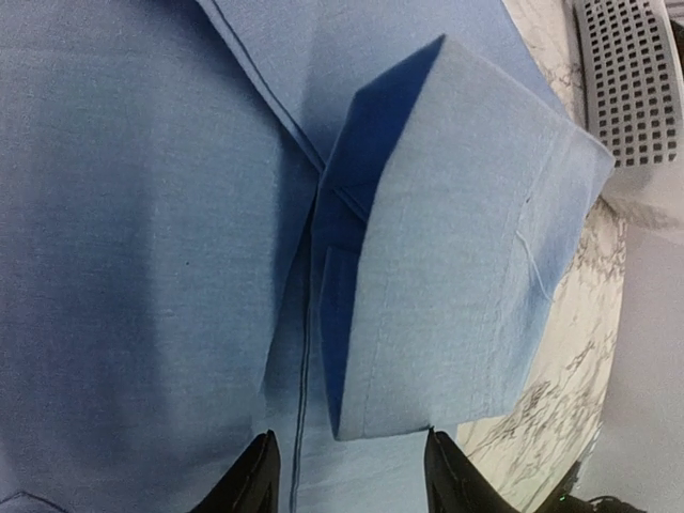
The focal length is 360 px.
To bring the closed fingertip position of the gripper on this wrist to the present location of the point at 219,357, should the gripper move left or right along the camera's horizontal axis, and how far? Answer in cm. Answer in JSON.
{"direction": "left", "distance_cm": 3.7}

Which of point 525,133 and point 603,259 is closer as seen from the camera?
point 525,133

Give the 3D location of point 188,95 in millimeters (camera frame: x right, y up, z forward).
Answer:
(-43, 45, 83)

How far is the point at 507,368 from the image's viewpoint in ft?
0.360

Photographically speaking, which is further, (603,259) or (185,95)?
(603,259)

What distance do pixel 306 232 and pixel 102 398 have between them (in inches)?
3.02

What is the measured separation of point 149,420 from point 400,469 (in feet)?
0.380

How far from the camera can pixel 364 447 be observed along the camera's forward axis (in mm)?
133

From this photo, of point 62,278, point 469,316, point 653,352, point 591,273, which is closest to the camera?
point 62,278

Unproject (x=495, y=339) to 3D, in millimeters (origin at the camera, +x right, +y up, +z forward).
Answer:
(45, -23, 103)

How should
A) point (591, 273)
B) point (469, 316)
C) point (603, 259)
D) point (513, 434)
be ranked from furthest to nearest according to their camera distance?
point (603, 259)
point (591, 273)
point (513, 434)
point (469, 316)

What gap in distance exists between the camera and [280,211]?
4.06 inches

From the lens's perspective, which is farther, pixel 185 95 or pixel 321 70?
pixel 321 70

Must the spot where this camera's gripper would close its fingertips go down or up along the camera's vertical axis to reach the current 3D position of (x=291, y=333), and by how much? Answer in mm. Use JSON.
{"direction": "up", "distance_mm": 31}

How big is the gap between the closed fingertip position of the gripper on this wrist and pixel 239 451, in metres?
0.037

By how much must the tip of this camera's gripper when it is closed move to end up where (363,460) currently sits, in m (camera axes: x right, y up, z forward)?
(0.005, -0.028, 0.041)

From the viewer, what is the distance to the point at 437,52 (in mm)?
60

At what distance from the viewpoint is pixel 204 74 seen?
0.279 feet

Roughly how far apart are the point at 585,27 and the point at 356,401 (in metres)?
0.418

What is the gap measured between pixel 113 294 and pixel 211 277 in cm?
2.7

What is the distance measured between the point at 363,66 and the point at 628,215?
361mm

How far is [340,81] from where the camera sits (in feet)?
0.360

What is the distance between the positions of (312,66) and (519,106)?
0.210ft

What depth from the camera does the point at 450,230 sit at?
84 mm

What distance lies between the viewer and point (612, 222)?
364 millimetres

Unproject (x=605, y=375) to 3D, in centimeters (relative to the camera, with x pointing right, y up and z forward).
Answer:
(39.0, -17.0, 43.4)

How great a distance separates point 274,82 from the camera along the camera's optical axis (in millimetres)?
94
